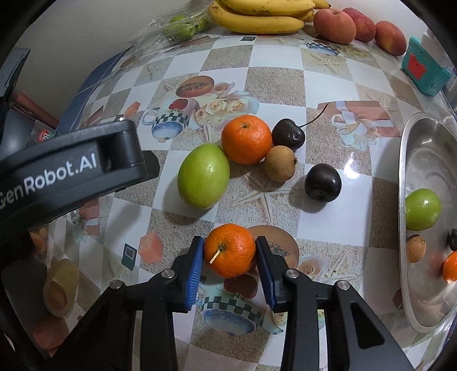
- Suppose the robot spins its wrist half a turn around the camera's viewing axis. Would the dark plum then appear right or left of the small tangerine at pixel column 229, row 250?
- left
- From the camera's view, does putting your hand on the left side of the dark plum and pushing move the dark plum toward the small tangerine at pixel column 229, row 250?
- no
